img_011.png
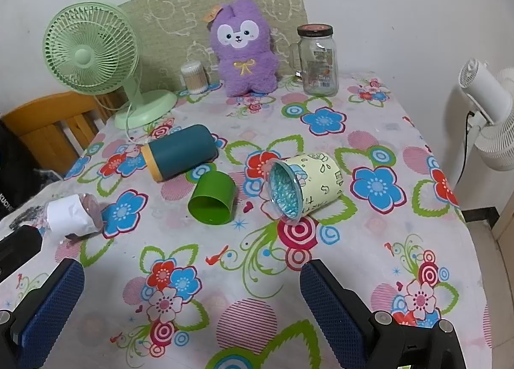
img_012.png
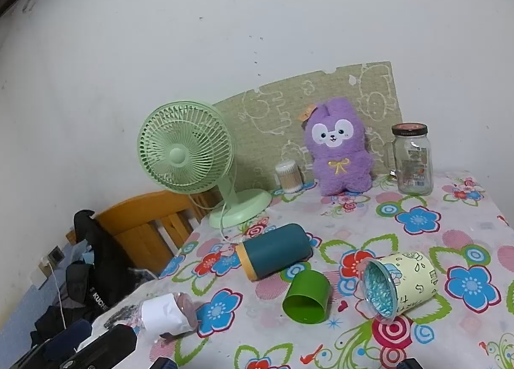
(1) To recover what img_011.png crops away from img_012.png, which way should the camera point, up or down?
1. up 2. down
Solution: 1
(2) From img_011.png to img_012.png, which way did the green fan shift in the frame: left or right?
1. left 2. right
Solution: 2
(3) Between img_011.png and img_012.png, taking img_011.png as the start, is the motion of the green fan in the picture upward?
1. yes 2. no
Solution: 2
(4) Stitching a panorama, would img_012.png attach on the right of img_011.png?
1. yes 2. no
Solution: 2
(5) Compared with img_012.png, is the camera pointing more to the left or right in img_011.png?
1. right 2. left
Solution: 1
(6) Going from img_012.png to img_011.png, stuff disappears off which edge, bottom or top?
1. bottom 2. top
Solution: 2
